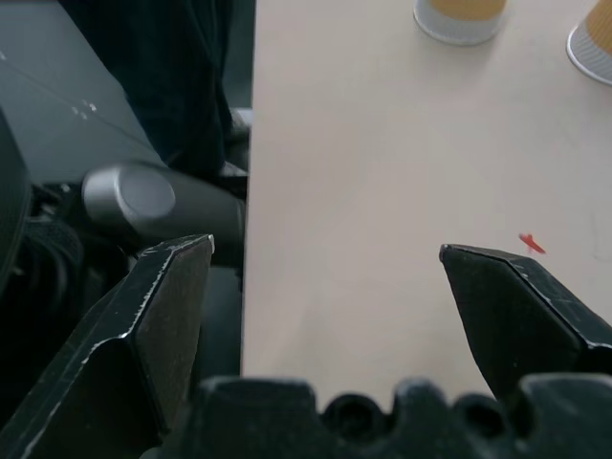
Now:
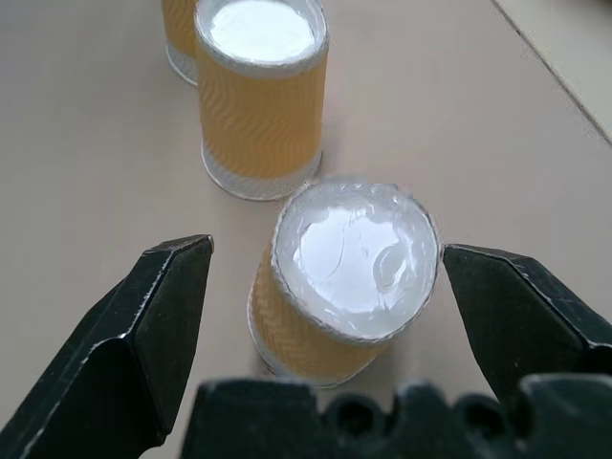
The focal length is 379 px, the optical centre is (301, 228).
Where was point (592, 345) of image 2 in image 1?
on the gripper
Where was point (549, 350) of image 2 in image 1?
on the gripper
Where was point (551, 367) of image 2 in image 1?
on the gripper
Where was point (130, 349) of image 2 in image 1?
on the gripper
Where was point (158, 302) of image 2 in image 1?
on the gripper
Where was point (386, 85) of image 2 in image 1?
out of view
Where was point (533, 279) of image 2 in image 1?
on the gripper
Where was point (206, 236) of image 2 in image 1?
on the gripper
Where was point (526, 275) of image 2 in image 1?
on the gripper
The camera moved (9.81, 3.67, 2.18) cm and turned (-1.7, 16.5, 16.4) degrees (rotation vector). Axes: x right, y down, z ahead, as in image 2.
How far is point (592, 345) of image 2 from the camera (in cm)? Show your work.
Match in image 1: it moves with the camera, so can't triangulate
Depth by eye ≈ 5.8 cm
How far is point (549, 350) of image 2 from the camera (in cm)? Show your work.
Match in image 1: it moves with the camera, so can't triangulate
Depth by eye ≈ 6.5 cm
